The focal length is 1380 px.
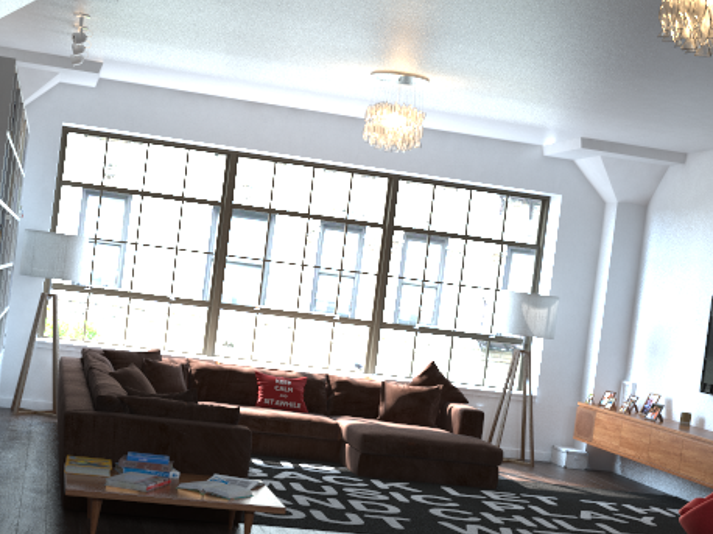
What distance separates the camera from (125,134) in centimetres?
1266

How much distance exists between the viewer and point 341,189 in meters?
13.2

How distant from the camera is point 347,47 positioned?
918 cm

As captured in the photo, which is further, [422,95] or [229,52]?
[422,95]

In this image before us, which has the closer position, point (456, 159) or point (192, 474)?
point (192, 474)

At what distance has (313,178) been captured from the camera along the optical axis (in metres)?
13.1

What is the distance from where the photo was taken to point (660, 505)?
1096 cm

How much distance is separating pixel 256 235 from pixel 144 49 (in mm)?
3019

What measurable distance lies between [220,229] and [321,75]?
2.79 m

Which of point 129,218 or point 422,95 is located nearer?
point 422,95

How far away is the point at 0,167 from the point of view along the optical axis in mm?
7436

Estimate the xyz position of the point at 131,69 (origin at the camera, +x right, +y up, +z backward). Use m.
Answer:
(-1.86, 1.63, -11.50)

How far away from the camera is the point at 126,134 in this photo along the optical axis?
1264cm

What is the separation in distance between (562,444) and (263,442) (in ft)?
11.8

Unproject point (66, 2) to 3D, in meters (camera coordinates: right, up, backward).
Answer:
(-1.84, 1.67, -8.83)

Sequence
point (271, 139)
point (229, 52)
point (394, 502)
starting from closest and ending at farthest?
point (394, 502), point (229, 52), point (271, 139)

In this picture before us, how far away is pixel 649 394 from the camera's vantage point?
1221cm

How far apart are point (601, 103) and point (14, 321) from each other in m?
5.47

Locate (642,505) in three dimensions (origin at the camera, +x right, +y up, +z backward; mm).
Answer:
(2253, -1879, -10812)

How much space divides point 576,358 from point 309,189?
3051 mm

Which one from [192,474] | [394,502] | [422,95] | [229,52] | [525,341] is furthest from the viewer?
[525,341]

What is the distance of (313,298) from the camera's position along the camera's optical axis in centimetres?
1309

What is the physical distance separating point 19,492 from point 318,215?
5681 mm
